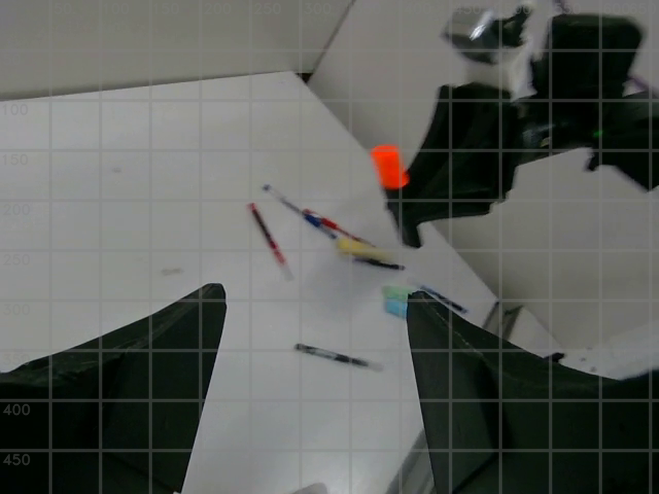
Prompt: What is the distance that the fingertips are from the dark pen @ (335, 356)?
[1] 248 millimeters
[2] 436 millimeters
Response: [2]

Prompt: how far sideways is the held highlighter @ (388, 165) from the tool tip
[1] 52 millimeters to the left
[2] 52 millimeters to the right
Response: [2]

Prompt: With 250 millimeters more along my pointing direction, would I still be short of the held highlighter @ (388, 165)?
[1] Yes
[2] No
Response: [2]

